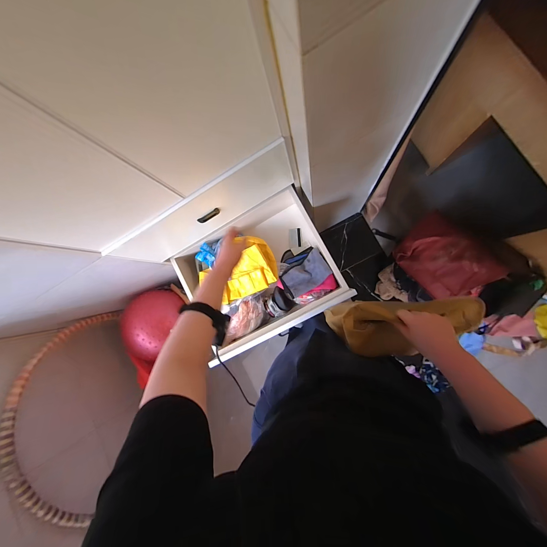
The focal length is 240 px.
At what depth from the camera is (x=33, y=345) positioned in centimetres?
104.7

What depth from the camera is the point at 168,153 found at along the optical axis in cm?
53.7

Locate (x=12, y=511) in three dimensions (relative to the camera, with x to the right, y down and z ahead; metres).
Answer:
(-0.835, 0.764, 0.762)

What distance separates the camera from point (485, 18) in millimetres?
756

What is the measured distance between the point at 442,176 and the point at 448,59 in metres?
1.09

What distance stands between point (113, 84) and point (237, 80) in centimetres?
24.1

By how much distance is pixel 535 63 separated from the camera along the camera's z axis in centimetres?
73.7

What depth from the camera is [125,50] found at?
40.8cm

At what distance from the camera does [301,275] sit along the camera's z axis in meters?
0.96

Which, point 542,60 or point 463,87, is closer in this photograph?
point 542,60

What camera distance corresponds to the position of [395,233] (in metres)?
1.63

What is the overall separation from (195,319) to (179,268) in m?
0.65

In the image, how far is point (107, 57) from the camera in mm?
393

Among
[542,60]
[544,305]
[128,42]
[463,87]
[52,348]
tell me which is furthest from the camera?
[544,305]

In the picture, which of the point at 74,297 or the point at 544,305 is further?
the point at 544,305

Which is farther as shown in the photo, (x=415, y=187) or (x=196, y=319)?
(x=415, y=187)

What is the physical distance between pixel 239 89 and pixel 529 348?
68.36 inches

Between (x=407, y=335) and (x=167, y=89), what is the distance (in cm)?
68.5

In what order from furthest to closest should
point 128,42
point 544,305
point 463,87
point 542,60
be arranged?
point 544,305
point 463,87
point 542,60
point 128,42

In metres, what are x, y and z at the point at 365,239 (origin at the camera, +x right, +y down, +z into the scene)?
(0.552, -0.206, 1.429)

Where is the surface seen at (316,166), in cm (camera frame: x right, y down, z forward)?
(12.3, -30.8, 68.3)

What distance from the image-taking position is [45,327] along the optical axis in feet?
3.66

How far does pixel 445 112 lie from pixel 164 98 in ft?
3.76
